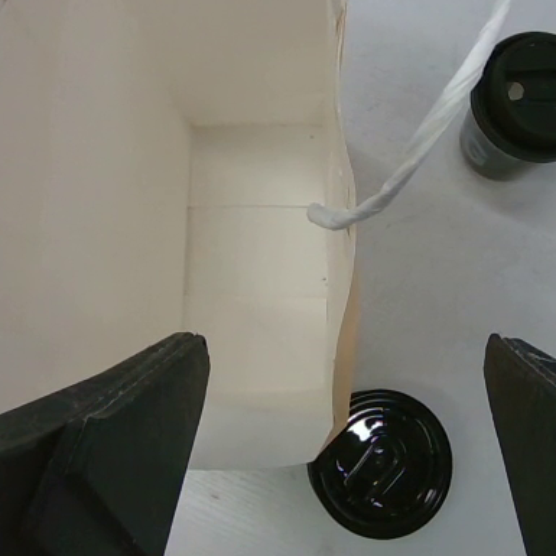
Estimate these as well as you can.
Compared to the black lid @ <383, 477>, is the paper bag @ <120, 231> down or up on screen?
[1] down
[2] up
[2]

If the robot picked up the black lid, which horizontal direction would it need to carry it to reach the paper bag @ <120, 231>?
[1] left
[2] right
[1]

